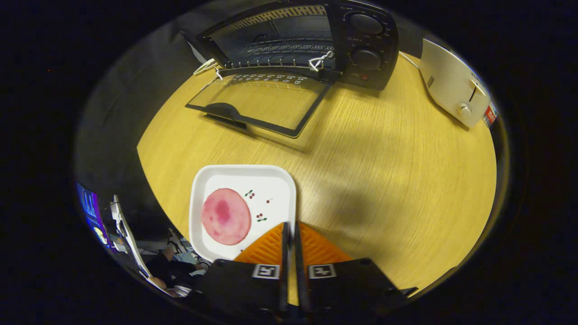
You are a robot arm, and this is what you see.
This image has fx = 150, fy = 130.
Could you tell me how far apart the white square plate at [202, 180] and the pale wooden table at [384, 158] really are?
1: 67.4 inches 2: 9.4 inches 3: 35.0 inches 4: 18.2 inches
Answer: 2: 9.4 inches
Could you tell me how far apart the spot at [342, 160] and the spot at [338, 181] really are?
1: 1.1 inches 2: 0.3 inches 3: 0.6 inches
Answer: 1: 1.1 inches
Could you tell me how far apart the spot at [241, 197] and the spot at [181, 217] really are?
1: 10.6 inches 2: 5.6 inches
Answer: 2: 5.6 inches
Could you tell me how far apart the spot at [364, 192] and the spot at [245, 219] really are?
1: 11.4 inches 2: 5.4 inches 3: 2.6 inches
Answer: 2: 5.4 inches
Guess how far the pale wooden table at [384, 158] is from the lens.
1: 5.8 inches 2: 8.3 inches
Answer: 1: 5.8 inches
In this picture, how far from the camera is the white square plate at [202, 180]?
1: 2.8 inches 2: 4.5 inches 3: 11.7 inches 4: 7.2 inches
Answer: 4: 7.2 inches
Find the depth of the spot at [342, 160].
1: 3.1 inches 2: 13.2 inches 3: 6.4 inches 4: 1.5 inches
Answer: 3: 6.4 inches
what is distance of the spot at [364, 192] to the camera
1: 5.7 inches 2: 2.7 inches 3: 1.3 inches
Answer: 1: 5.7 inches
